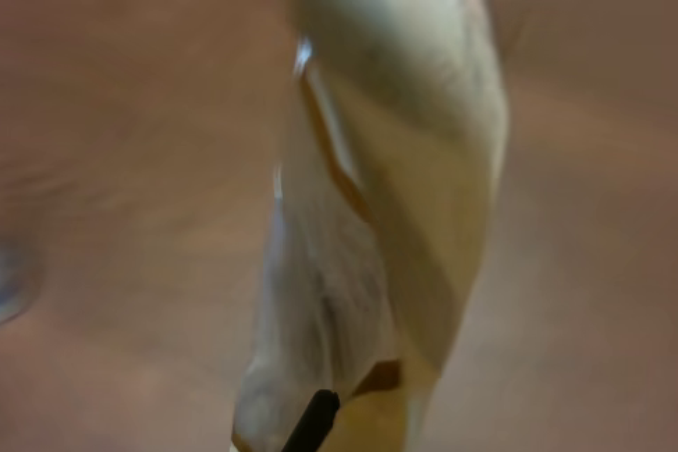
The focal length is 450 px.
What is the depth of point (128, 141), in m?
0.41
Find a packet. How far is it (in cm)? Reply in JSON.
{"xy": [387, 210], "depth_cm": 39.0}
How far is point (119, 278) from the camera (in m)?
0.38
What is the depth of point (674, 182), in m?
0.41
